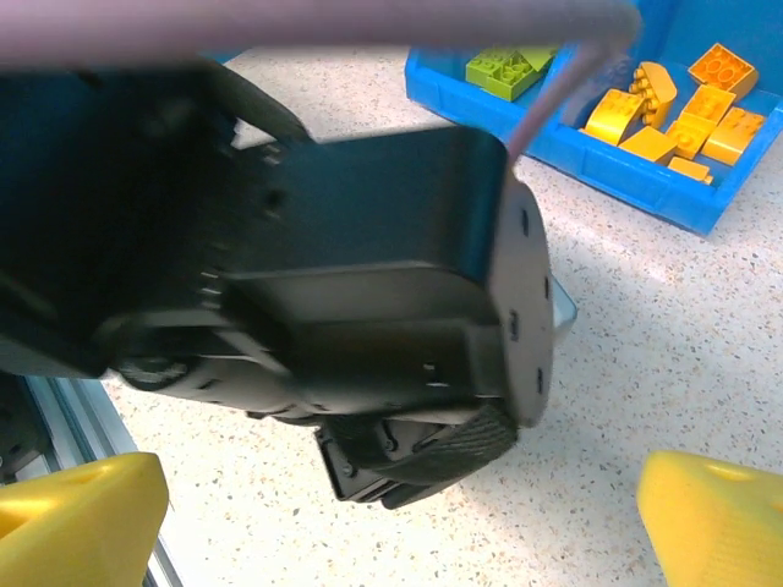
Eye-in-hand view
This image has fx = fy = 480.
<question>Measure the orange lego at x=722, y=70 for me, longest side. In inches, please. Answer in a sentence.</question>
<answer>Along its longest axis, the orange lego at x=722, y=70 measures 2.2 inches.</answer>
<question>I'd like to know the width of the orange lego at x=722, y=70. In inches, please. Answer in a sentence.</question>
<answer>The estimated width of the orange lego at x=722, y=70 is 1.3 inches.</answer>
